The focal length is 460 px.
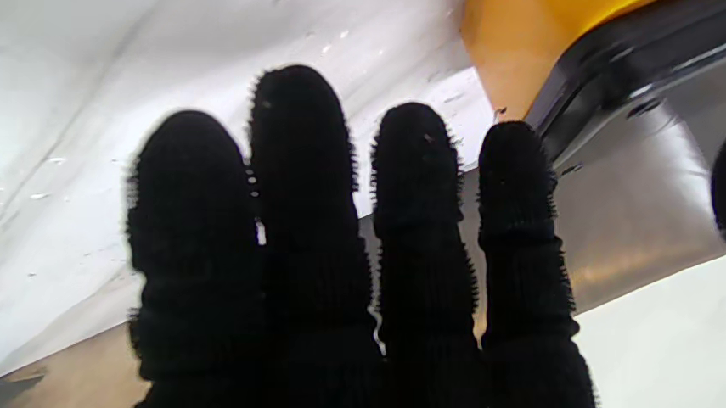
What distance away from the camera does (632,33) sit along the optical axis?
111mm

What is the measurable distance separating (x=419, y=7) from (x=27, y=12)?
0.126m

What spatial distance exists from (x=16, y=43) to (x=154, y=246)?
0.319 ft

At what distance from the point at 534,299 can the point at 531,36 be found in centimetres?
8.8

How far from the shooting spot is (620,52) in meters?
0.112

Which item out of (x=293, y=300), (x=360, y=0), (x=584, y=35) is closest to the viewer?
(x=293, y=300)

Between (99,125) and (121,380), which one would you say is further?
(121,380)

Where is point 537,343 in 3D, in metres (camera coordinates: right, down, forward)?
(0.039, 0.031, 0.098)

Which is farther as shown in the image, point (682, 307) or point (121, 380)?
point (121, 380)

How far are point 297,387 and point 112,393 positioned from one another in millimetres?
518

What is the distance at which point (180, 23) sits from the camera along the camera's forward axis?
15.2cm

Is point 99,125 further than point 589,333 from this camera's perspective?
No

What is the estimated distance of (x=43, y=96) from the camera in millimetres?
162

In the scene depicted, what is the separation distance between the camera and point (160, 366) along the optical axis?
0.080 metres

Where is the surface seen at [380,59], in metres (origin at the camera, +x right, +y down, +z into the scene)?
(0.009, -0.067, 0.215)

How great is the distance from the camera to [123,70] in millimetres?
164

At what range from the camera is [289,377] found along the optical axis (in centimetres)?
8.2

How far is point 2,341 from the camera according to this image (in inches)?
16.12

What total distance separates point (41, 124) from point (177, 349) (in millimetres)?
134

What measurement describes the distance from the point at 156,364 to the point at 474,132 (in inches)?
12.90

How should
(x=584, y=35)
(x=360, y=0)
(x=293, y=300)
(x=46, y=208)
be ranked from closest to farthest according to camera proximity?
(x=293, y=300)
(x=584, y=35)
(x=360, y=0)
(x=46, y=208)

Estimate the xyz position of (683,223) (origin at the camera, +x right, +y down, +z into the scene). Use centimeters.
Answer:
(33.7, 2.0, 44.8)

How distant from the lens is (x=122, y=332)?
20.60 inches
